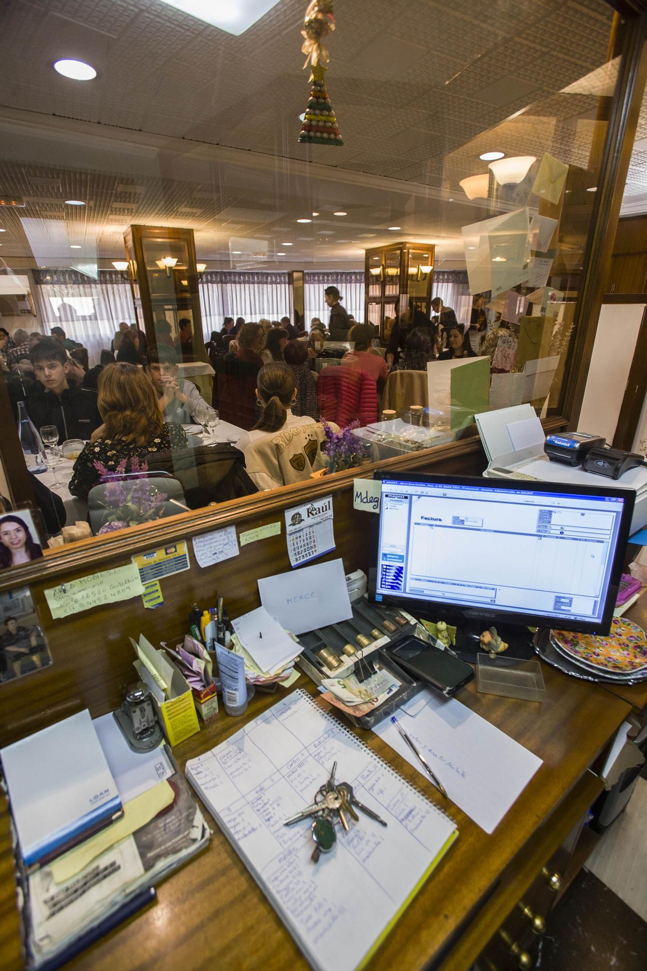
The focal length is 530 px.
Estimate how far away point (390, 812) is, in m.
0.616
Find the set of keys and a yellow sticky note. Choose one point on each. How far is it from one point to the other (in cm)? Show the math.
Set of keys: at (331, 812), depth ~ 61.1 cm
Yellow sticky note: at (115, 830), depth ~ 58.5 cm
Difference across the image ~ 23.8 cm
Depth difference = 61.1 - 58.5 = 2.6 cm
Total distance = sqrt(difference across the image**2 + depth difference**2) = sqrt(23.8**2 + 2.6**2) = 23.9 cm
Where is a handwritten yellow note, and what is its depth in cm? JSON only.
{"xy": [94, 590], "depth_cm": 70.6}
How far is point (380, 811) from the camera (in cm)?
61.5
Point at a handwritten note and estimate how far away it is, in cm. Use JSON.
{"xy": [465, 757], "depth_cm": 68.9}
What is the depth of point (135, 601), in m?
0.742
